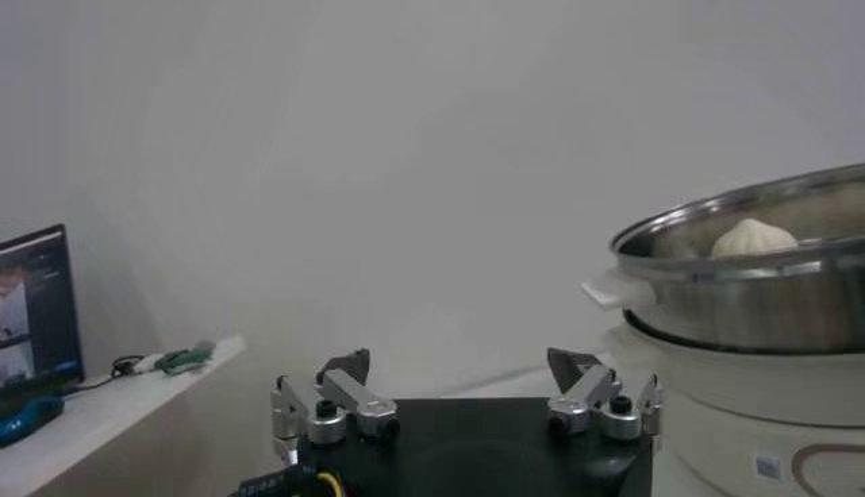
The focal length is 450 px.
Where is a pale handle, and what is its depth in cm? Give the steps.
Pixel: (616, 291)
Opposite edges: (584, 291), (650, 287)
Size in the image = sqrt((650 - 584)^2 + (291 - 287)^2) = 66 px
True size ≈ 6.1 cm
Depth = focal length * true size / size in the image = 450 * 6.1 / 66 = 41.6 cm
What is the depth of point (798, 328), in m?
0.294
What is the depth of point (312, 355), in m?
0.785
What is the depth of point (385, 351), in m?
0.771
